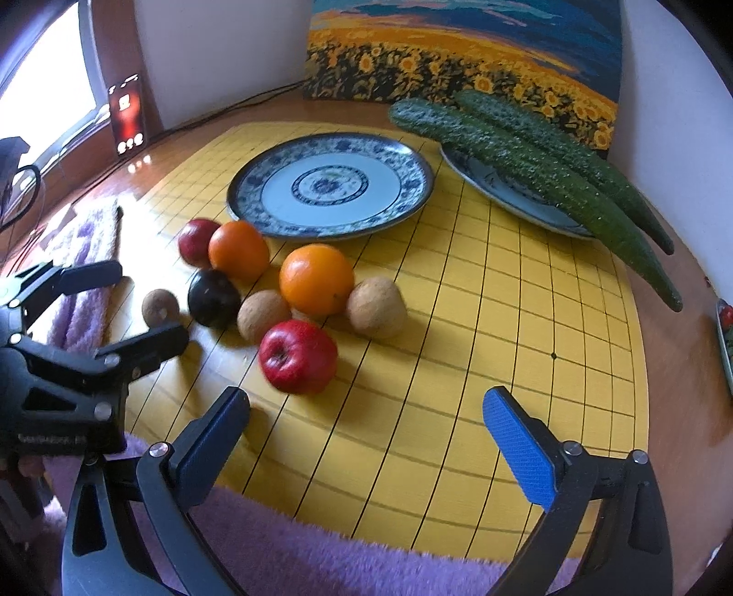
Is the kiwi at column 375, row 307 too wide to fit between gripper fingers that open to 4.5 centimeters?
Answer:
Nope
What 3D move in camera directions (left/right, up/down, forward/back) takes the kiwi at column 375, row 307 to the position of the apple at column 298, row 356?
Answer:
2.7 centimeters left, then 1.7 centimeters down, then 1.5 centimeters back
